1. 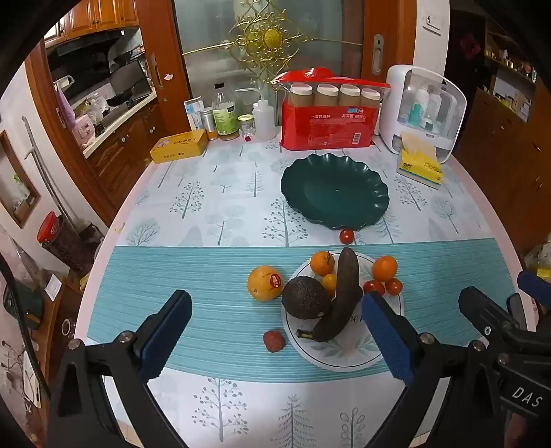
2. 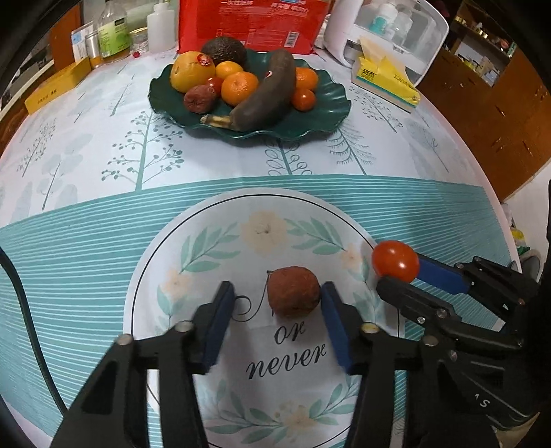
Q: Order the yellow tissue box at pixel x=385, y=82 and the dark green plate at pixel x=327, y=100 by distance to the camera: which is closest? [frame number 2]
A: dark green plate
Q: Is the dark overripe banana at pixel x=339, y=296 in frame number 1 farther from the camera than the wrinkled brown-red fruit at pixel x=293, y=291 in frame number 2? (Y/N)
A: Y.
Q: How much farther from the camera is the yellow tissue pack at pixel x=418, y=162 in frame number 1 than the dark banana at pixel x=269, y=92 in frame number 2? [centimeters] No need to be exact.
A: 28
